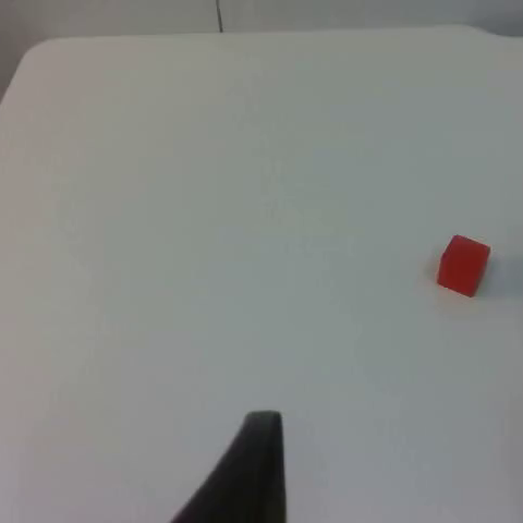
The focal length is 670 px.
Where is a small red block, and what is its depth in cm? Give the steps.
Position in the image: (463, 260)
Edges: (453, 289), (471, 239)
Size in the image = √((471 − 453)² + (289 − 239)²) = 53 px
Actual size ≈ 4.0 cm
Depth = focal length × actual size ÷ size in the image = 670 × 4.0 ÷ 53 = 50.6 cm
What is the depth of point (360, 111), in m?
0.65
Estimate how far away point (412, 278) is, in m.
0.51
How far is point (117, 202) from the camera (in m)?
0.58
